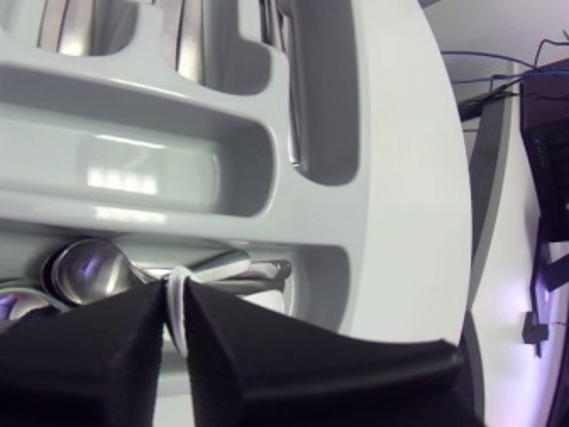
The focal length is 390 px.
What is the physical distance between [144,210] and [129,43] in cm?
6.2

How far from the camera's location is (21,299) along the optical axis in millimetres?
113

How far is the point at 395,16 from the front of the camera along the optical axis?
36.4 cm

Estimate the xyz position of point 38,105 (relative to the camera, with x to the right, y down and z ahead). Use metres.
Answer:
(-0.092, -0.041, 0.121)

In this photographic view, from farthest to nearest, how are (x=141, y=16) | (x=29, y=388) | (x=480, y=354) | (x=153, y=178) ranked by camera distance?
1. (x=480, y=354)
2. (x=153, y=178)
3. (x=141, y=16)
4. (x=29, y=388)

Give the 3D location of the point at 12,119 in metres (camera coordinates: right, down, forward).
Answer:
(-0.104, -0.037, 0.119)

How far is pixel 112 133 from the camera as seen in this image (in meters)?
0.149

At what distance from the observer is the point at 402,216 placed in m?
0.320

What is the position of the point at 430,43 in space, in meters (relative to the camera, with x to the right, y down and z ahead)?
(0.191, -0.198, 0.418)

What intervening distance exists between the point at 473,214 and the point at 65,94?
638 mm

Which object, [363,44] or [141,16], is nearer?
[141,16]

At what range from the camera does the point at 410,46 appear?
376mm

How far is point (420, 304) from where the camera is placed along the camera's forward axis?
338 mm

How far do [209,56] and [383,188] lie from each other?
6.81 inches

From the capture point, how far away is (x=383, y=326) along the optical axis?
295mm

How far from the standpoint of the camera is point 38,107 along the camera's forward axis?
12.2 centimetres

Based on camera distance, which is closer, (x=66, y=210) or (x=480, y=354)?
(x=66, y=210)

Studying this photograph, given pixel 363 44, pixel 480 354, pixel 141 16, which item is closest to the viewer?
pixel 141 16

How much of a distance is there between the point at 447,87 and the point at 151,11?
406 millimetres

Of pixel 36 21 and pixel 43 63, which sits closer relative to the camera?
pixel 43 63

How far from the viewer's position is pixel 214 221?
149 mm

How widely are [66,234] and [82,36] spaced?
9.4 centimetres

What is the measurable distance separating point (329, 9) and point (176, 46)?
0.105 metres
